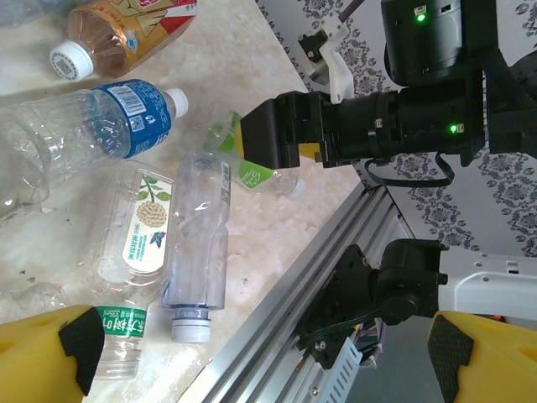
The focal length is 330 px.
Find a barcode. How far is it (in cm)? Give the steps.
Location: (129, 100)
Endpoints: (117, 86), (138, 113)
Size in pixels = sqrt((138 - 117)**2 + (113 - 86)**2) = 34 px
Real size ~ 2.9 cm
Depth = focal length * real size / size in pixels = 330 * 2.9 / 34 = 28.1 cm
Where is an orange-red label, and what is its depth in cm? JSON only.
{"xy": [146, 25], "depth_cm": 31.6}
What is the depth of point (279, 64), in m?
0.578
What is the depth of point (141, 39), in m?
0.313
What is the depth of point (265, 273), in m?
0.398
